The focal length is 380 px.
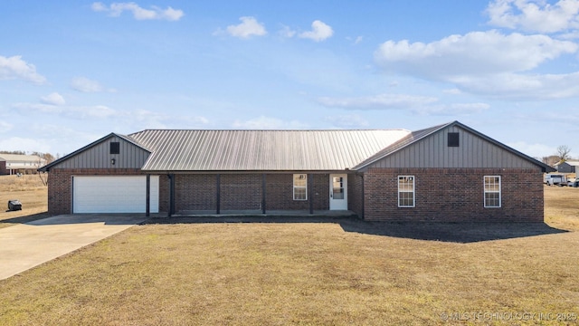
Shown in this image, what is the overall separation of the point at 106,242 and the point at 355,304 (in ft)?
33.0

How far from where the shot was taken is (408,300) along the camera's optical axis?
296 inches

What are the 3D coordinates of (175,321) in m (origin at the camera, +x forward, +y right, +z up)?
(6.57, -2.00, -2.76)

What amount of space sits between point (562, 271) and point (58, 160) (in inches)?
920

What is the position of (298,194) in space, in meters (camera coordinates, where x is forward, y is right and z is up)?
(22.48, 0.57, -1.87)

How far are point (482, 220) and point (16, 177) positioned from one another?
8265cm

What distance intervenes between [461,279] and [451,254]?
8.99ft

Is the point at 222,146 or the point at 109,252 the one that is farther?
the point at 222,146

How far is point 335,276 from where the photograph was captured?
9.16 m

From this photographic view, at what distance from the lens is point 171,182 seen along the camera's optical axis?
20.8 m

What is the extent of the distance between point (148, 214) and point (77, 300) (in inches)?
520

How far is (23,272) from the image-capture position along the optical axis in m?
9.68

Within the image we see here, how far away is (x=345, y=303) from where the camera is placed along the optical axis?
289 inches

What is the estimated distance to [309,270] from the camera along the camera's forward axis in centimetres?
973

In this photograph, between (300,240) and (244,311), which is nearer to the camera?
(244,311)

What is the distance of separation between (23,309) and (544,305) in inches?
391

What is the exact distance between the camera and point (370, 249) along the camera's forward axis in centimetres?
1220

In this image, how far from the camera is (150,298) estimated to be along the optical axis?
7.71 meters

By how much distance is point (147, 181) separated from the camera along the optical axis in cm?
2091

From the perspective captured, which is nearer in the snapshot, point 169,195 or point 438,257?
point 438,257

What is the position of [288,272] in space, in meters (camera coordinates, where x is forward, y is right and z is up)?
(9.55, -0.03, -2.77)

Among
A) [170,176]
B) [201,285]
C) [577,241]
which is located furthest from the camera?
[170,176]

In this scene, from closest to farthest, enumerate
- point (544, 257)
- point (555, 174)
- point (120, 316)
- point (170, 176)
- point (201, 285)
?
1. point (120, 316)
2. point (201, 285)
3. point (544, 257)
4. point (170, 176)
5. point (555, 174)
